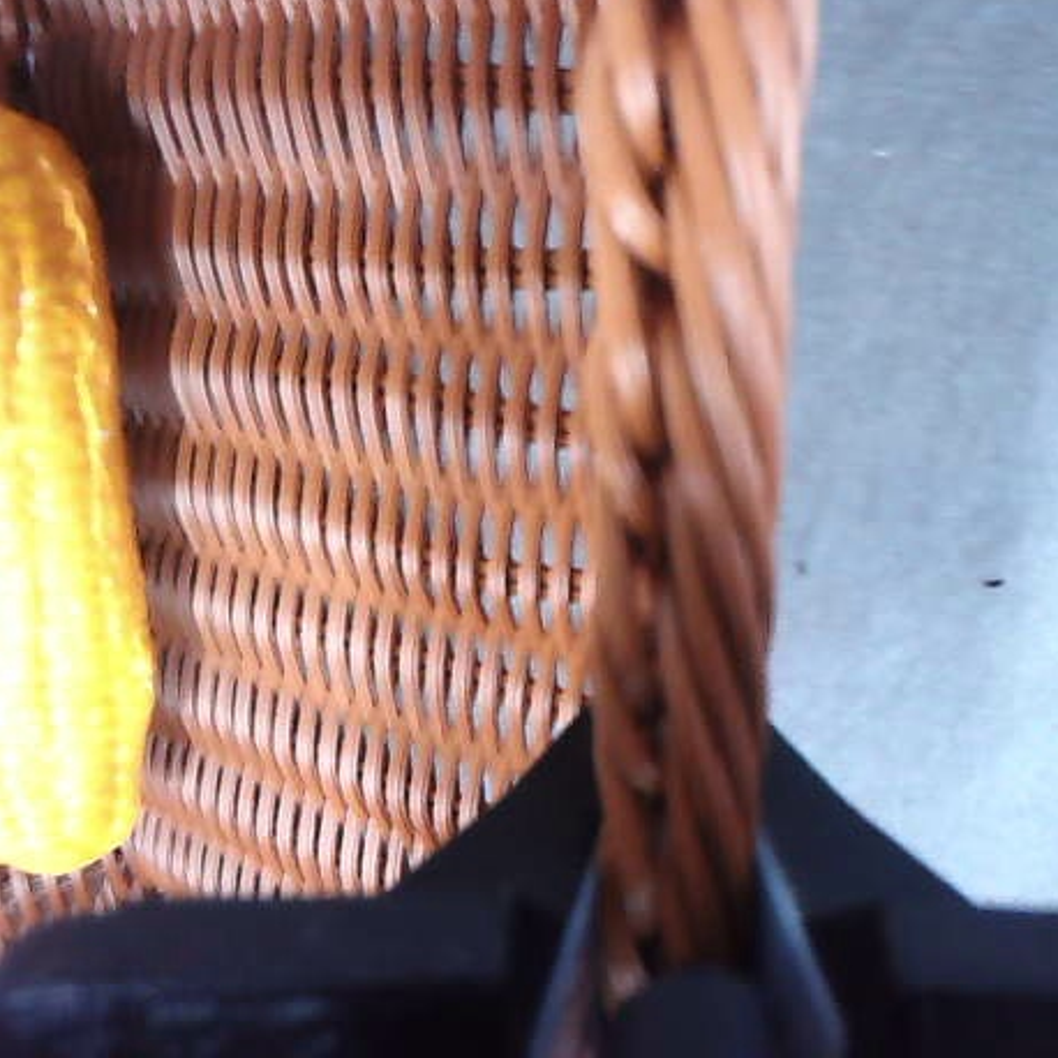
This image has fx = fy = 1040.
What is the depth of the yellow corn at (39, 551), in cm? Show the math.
Actual size ≈ 14.2 cm
Opposite edges: (39, 125), (39, 874)
Apparent size = 874 - 125 = 749 px
Distance = focal length · actual size / apparent size = 1040 · 14.2 / 749 = 19.7 cm
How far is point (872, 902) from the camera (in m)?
0.080
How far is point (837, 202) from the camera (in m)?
0.274
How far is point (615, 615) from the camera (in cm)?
8.7
